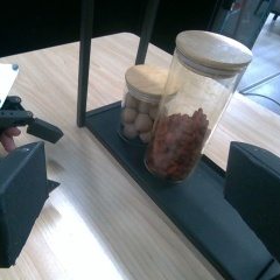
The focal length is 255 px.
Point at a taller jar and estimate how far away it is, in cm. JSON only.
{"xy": [195, 105], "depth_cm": 23.1}
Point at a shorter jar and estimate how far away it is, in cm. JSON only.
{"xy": [140, 105], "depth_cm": 30.1}
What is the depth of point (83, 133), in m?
0.36
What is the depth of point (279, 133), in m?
0.43
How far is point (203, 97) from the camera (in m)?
0.22
